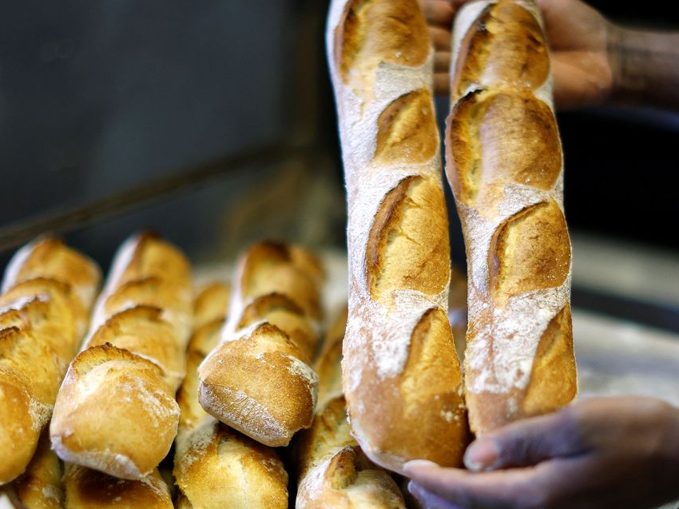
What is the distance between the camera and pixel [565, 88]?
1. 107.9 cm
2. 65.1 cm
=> 1.
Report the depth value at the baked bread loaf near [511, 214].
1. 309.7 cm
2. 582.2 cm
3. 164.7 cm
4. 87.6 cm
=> 4.
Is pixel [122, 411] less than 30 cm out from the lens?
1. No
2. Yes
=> 1.
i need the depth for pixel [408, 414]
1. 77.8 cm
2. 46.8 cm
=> 1.
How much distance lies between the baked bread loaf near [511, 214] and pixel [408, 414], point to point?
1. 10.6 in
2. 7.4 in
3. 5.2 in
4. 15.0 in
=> 2.
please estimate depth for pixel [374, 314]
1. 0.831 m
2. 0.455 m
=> 1.
